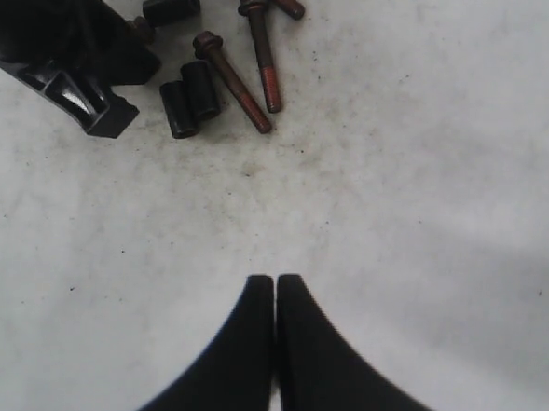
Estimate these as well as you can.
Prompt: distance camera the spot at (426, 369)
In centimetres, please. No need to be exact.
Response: I'd estimate 26 cm.

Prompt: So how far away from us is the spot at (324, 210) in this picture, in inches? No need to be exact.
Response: Around 11 in.

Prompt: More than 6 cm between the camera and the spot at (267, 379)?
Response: yes

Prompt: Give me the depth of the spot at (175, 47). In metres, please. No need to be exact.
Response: The camera is 0.30 m from the spot at (175, 47).

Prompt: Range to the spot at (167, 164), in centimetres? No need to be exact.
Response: Estimated at 31 cm.

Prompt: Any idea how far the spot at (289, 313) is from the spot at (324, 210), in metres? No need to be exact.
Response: Just about 0.18 m.

